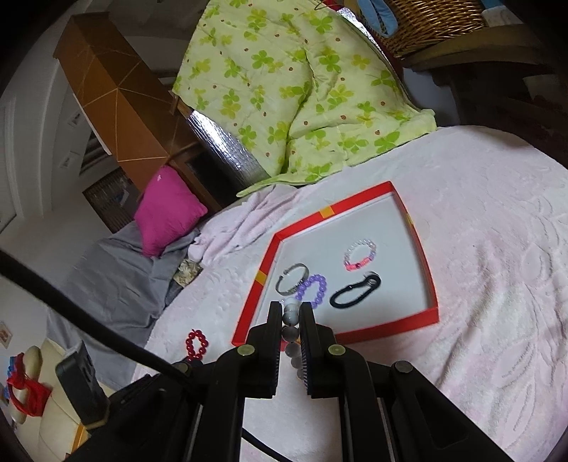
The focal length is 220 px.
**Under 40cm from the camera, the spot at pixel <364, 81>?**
No

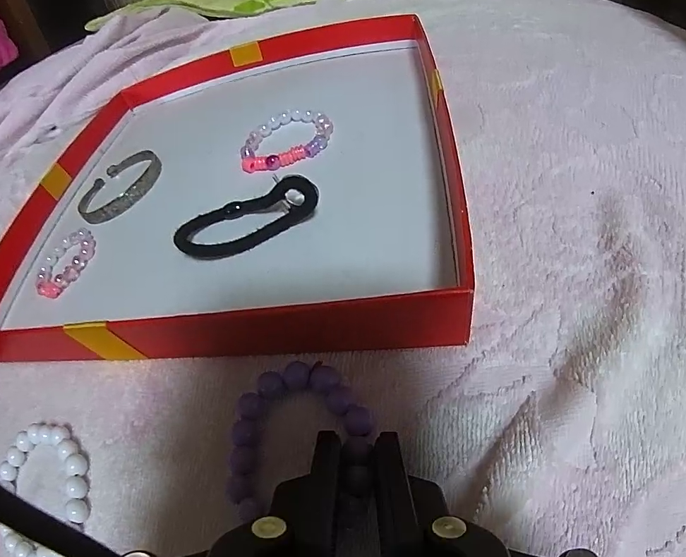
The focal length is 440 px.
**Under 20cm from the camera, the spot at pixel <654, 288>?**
Yes

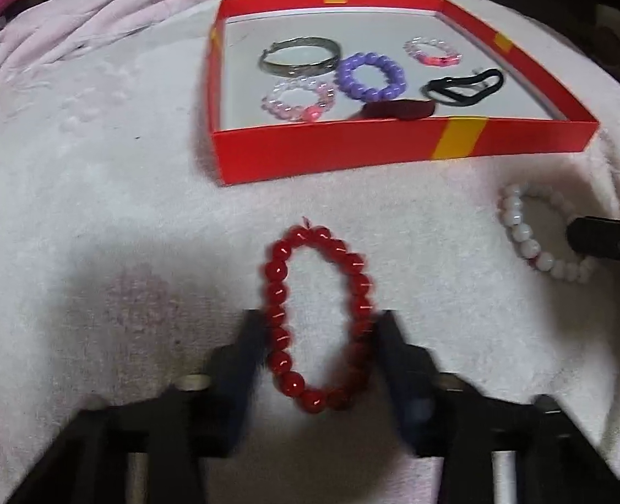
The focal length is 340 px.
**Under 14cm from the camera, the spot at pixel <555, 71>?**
No

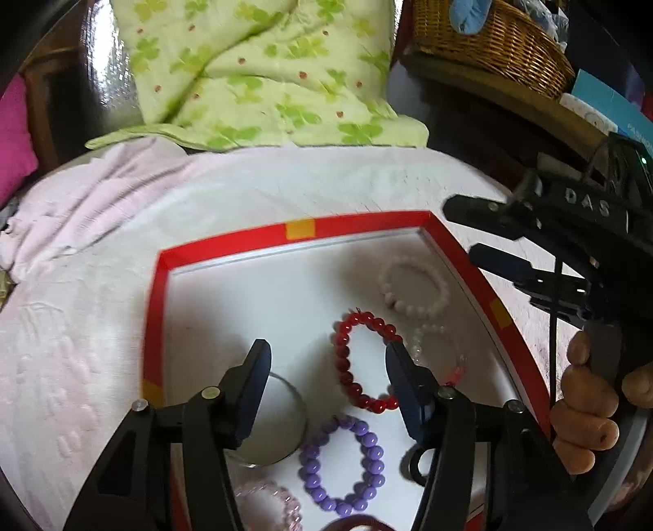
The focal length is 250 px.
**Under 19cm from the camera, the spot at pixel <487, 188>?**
No

